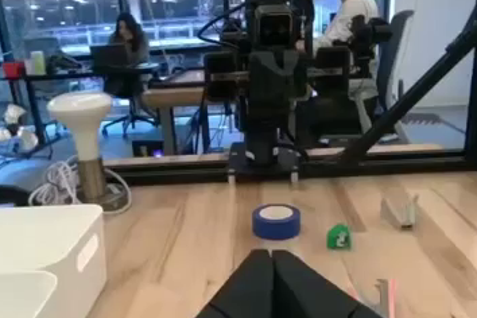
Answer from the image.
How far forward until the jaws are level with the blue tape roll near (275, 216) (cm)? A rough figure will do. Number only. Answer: 42
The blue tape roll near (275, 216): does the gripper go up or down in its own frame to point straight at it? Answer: down
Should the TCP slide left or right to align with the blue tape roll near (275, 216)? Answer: right
